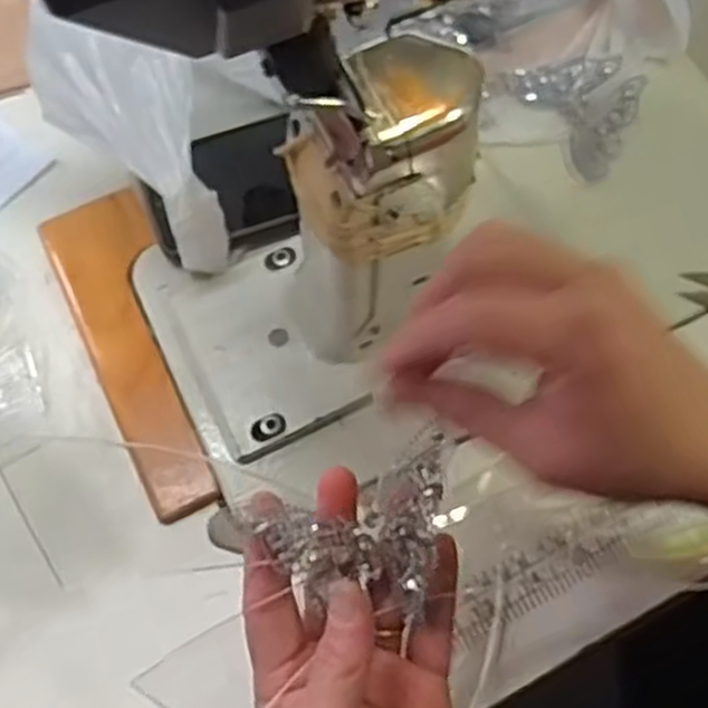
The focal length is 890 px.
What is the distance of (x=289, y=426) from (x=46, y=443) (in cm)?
12.8

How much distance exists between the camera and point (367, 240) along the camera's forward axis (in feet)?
1.19

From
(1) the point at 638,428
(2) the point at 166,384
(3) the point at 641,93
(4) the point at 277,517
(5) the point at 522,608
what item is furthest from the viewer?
(3) the point at 641,93

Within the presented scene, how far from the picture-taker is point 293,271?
1.583ft

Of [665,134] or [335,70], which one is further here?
[665,134]

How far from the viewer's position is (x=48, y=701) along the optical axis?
0.42m

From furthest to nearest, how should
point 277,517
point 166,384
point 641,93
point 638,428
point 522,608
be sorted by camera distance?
point 641,93, point 166,384, point 522,608, point 277,517, point 638,428

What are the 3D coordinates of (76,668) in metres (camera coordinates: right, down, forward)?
(-0.124, 0.140, 0.426)

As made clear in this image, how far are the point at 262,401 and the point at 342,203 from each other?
0.15 m

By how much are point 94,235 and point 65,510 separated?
15.5 cm

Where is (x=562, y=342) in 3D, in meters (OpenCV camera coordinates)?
(0.063, -0.004, 0.262)

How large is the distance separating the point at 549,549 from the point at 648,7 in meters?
0.34

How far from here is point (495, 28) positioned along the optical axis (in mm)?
533

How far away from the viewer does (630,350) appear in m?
0.27

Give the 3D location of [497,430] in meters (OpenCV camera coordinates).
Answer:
(0.047, 0.025, 0.291)

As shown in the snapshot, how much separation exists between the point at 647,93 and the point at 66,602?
437 mm

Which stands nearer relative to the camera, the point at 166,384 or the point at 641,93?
the point at 166,384

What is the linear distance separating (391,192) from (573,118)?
0.767 ft

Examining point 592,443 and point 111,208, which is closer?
point 592,443

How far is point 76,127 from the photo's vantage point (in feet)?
1.47

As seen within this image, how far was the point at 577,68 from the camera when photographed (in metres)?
0.52

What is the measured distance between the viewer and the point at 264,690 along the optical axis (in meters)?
0.34

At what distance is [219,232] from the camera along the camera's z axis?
0.46 m
